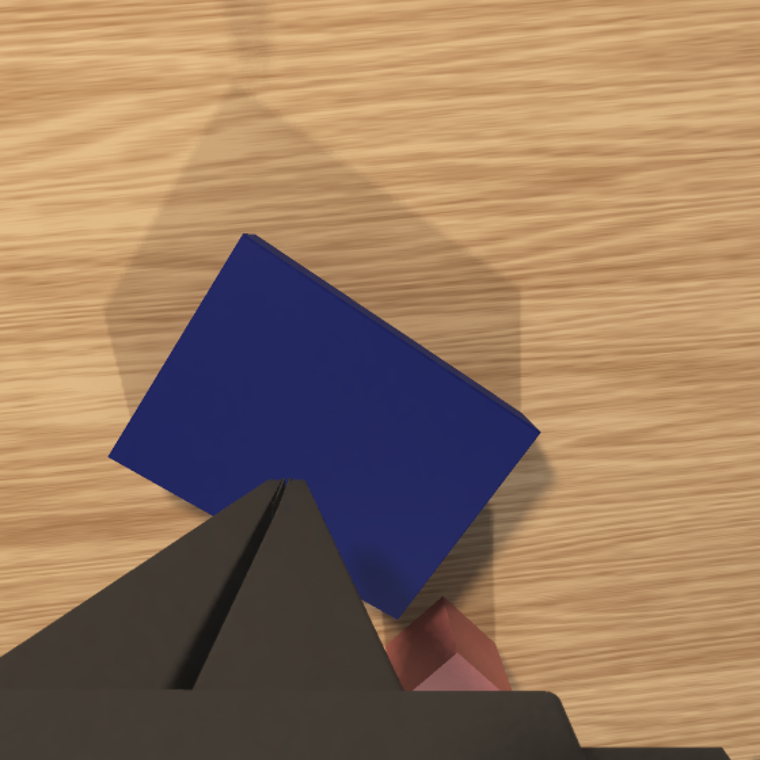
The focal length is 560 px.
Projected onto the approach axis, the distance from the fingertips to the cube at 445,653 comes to 37 mm.
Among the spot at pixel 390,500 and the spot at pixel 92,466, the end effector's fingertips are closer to the spot at pixel 390,500.
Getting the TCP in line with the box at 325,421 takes 8 mm to the right and 9 mm up.
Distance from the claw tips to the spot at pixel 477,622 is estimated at 136 mm.
